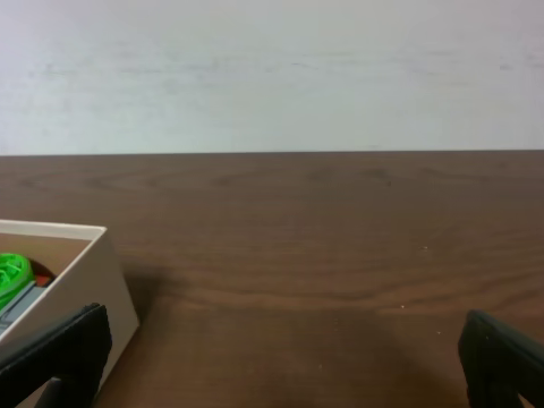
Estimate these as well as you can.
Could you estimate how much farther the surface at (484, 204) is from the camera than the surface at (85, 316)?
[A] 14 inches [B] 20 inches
A
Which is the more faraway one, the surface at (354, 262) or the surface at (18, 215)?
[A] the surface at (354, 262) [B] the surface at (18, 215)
B
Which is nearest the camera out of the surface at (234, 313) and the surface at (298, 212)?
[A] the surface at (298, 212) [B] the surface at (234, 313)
B
